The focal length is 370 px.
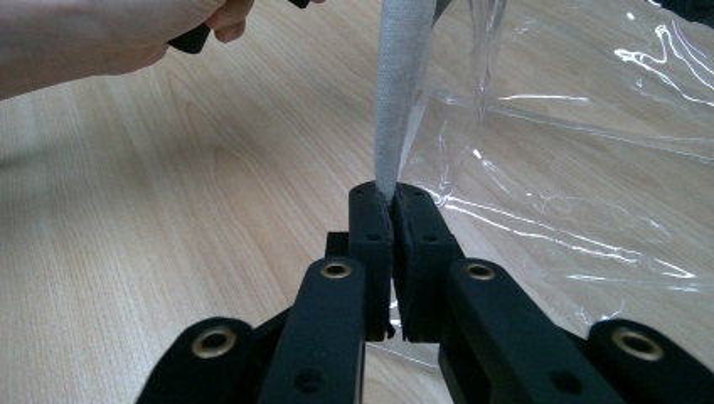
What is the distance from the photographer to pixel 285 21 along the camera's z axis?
1.153 ft

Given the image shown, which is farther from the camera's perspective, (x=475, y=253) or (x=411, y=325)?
(x=475, y=253)

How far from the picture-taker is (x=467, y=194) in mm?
228

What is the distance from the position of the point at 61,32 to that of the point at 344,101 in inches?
6.70

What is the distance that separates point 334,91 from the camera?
11.35 inches

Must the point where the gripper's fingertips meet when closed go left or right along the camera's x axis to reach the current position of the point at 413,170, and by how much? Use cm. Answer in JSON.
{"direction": "right", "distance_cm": 2.9}

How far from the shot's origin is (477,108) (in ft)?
0.907

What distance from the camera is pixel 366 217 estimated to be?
0.090m

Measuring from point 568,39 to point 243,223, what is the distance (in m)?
0.333

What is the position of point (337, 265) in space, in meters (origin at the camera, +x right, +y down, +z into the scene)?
(-0.004, 0.013, 0.075)

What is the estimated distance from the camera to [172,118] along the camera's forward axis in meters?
0.266

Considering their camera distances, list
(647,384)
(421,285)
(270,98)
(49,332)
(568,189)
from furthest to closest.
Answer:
(270,98) → (568,189) → (49,332) → (421,285) → (647,384)

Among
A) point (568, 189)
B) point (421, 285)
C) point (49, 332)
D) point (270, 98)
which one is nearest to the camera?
point (421, 285)

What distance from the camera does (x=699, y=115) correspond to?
0.909ft

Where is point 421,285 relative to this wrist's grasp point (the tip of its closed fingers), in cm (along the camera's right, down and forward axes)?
(0.5, 1.1, -3.4)

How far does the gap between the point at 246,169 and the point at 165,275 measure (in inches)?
3.19

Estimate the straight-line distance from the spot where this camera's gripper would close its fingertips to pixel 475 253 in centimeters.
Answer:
11.0

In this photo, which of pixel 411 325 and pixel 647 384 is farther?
pixel 411 325

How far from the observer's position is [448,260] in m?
0.079

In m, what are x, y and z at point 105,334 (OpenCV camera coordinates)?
(-0.121, 0.064, 0.175)

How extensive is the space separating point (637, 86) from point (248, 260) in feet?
1.083

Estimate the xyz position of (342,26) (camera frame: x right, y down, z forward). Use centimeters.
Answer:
(-1.3, -16.8, 34.8)

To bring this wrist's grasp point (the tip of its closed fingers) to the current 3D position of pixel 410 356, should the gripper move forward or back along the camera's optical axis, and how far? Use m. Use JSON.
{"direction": "forward", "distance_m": 0.060}

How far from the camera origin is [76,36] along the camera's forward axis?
0.168 meters

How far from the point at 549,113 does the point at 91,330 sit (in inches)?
12.57

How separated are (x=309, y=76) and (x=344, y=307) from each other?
26.8 cm

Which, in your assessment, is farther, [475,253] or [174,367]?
[475,253]
